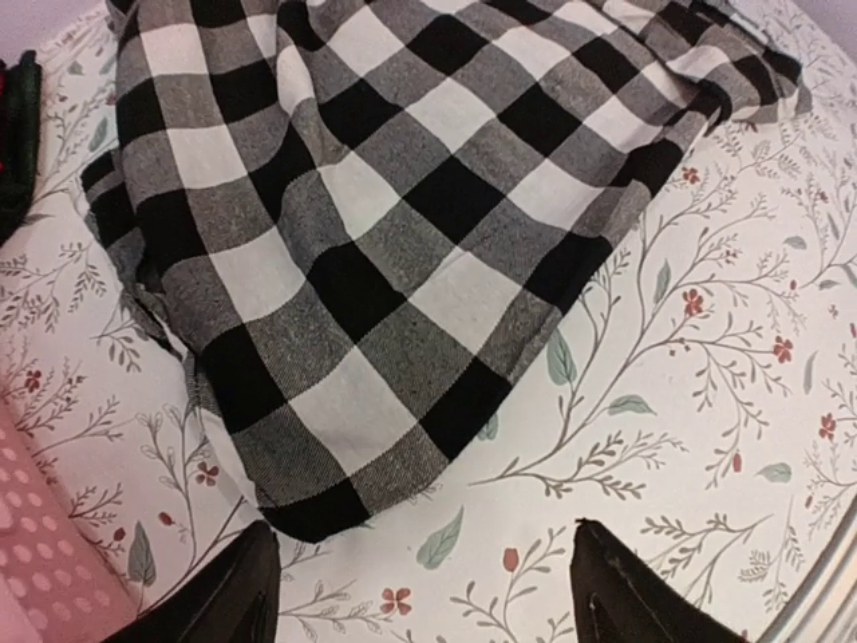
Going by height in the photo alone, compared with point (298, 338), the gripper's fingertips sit lower.
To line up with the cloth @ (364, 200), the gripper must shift left.
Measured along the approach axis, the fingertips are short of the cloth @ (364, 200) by 0.165 m.
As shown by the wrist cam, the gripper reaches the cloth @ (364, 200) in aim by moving up.
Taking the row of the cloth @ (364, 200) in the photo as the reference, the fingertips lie below it.
